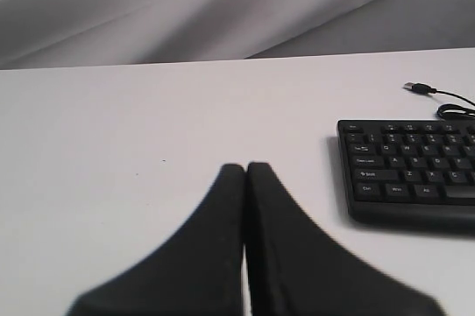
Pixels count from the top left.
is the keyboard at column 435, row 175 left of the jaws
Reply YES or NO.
NO

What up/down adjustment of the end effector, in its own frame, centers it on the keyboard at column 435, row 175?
down by 0.120 m

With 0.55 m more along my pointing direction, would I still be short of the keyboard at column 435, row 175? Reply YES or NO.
NO

